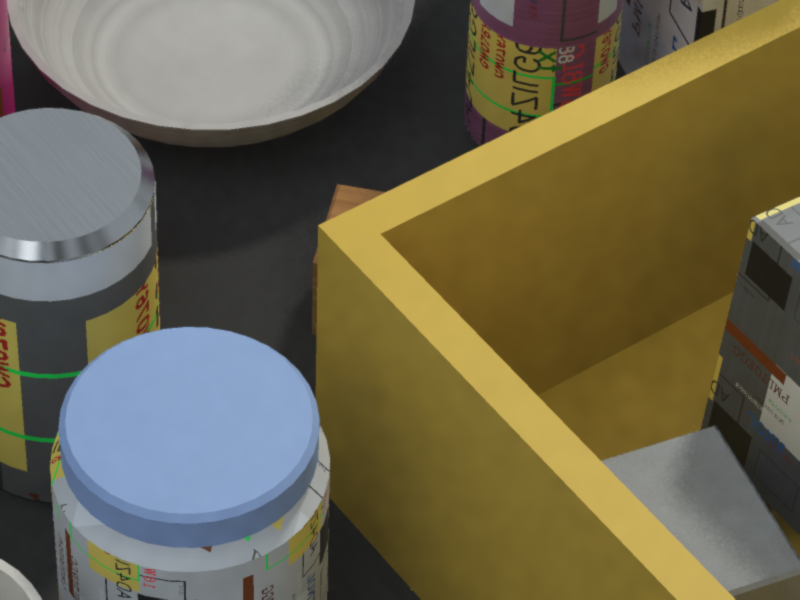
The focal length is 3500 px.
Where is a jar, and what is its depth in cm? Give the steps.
Location: (190, 474)
Endpoints: (50, 463), (329, 463)
Span in the image = 329 − 50 = 279 px
True span ≈ 8.2 cm
Distance from the camera = focal length × true span / span in the image = 3500 × 8.2 / 279 = 102.9 cm
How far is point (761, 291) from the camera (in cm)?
109.6
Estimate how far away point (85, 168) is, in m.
1.071
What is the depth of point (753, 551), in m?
1.082
